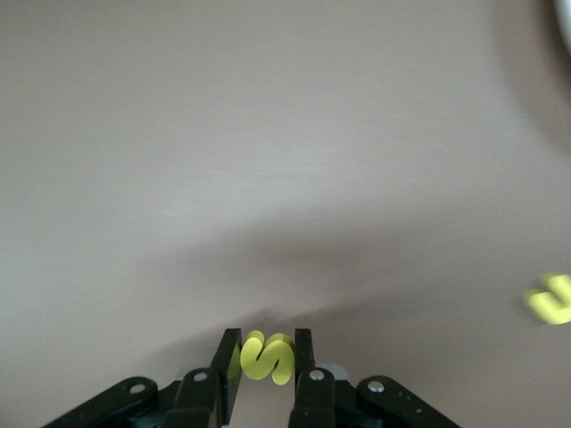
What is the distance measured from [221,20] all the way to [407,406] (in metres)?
0.208

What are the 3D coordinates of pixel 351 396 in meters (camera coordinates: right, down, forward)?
(0.021, 0.058, 0.112)

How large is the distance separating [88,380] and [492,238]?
25.0 centimetres

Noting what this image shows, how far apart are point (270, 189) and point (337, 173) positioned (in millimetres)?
40

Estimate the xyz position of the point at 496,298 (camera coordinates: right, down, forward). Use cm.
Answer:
(12.1, 4.7, 20.0)

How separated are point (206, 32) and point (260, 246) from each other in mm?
127

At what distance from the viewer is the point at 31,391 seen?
20.1cm

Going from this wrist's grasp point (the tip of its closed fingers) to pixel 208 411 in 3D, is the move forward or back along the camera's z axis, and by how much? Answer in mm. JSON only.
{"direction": "back", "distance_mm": 72}

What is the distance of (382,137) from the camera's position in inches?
7.83

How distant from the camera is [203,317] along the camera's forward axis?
0.200 meters

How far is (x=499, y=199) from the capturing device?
0.199 m

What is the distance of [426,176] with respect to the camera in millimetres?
199

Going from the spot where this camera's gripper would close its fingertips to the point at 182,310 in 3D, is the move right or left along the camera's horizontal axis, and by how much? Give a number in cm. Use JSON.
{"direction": "left", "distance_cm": 5.1}

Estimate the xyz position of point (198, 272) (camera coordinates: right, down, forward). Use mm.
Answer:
(-52, 32, 200)

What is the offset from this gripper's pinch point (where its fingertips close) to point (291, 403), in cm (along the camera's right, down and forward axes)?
(1.2, 4.6, 3.6)

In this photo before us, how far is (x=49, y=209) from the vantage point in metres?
0.200

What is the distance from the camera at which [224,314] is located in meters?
0.200

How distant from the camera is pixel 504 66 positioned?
0.198 metres

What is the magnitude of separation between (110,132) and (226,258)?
9.9cm

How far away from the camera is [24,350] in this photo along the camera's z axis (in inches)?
7.90

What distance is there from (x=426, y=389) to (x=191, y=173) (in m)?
0.186

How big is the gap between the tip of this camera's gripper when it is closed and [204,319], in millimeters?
52
